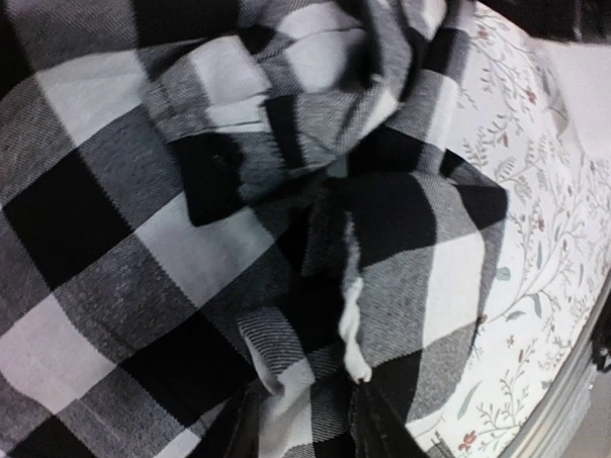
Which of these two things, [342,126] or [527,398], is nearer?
[342,126]

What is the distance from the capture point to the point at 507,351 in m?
0.216

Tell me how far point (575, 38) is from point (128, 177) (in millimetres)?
182

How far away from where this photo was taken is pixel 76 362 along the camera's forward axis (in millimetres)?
104

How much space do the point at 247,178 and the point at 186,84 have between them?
1.67 inches

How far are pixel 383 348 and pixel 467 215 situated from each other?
64mm

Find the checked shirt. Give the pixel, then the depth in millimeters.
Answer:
(187, 236), 124 millimeters

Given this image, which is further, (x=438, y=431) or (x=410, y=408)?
(x=438, y=431)

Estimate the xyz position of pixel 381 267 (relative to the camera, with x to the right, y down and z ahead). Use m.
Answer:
(0.023, 0.012, 0.101)

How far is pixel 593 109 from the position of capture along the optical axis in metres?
0.221

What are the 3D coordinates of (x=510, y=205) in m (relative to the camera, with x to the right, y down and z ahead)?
(0.148, -0.016, 0.219)

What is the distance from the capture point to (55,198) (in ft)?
0.337

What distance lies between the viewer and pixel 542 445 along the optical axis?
25.4cm

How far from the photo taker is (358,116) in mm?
117

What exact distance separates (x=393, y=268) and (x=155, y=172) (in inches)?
3.58

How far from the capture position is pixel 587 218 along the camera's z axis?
0.957ft

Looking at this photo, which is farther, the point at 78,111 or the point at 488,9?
the point at 488,9

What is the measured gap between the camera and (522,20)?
111 mm
